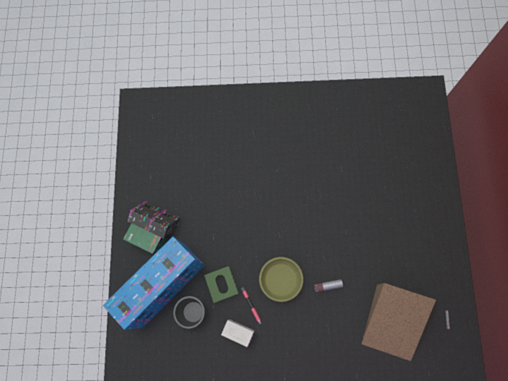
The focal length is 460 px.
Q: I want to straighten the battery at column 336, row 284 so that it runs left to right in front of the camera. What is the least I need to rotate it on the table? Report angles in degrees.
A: approximately 11°
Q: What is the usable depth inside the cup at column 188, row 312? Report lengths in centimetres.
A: approximately 6 cm
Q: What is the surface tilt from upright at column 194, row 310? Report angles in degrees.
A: approximately 90°
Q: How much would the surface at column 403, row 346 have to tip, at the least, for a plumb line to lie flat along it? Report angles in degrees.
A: approximately 62°
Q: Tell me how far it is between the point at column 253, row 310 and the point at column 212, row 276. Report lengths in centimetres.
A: approximately 12 cm
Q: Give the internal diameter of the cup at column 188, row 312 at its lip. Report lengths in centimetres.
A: approximately 6 cm
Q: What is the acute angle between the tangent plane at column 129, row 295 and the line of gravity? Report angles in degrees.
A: approximately 90°
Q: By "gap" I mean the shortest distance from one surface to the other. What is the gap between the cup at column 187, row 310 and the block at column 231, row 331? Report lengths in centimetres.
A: approximately 5 cm
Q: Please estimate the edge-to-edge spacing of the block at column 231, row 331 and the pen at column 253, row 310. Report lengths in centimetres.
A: approximately 2 cm
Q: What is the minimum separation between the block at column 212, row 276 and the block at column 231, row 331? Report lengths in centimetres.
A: approximately 5 cm
